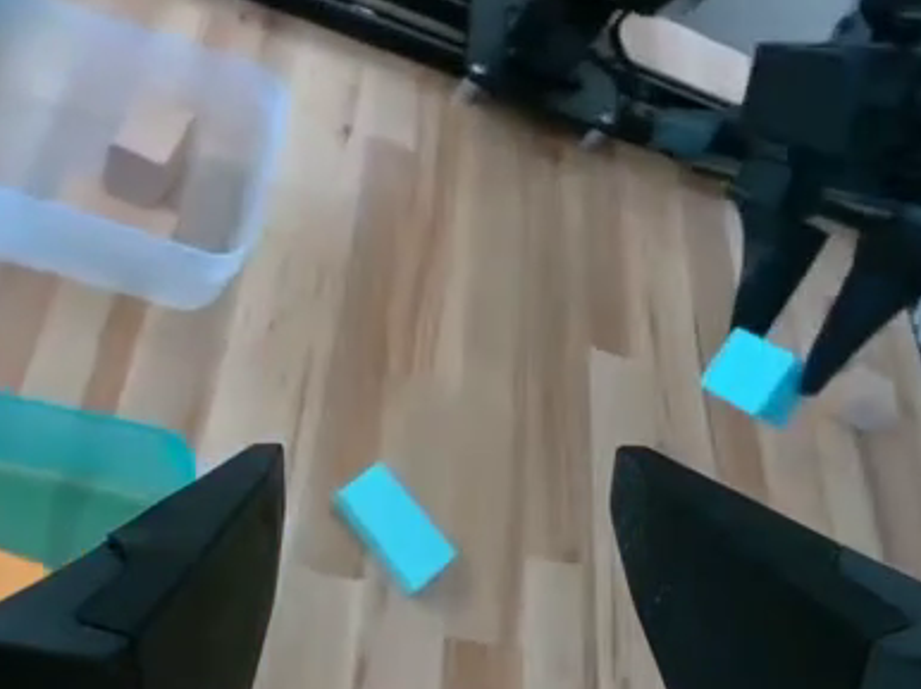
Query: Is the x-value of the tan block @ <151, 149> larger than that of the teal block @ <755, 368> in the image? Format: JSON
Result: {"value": "no"}
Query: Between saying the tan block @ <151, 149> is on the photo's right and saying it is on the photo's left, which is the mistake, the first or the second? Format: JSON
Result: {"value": "the first"}
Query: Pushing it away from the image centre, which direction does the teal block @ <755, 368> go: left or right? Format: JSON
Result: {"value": "right"}
